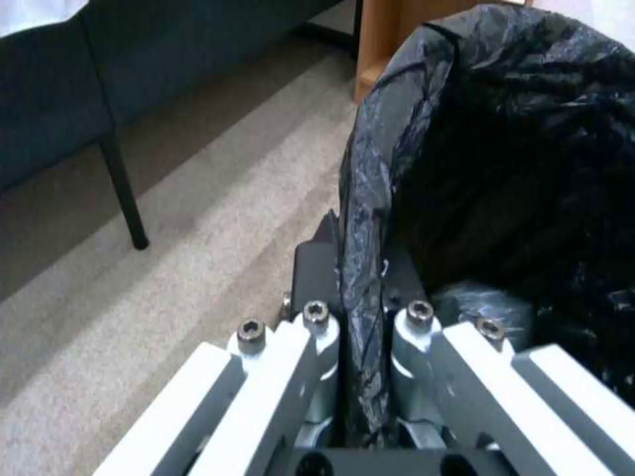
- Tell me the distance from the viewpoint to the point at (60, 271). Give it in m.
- About 0.557 m.
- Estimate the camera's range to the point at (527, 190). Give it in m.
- About 0.181 m.
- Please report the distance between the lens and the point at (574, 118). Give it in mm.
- About 155 mm.
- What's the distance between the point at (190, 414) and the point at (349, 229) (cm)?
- About 6.0 cm.
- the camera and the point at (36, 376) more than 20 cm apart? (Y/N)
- Y.
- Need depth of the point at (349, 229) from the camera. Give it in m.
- About 0.104 m.
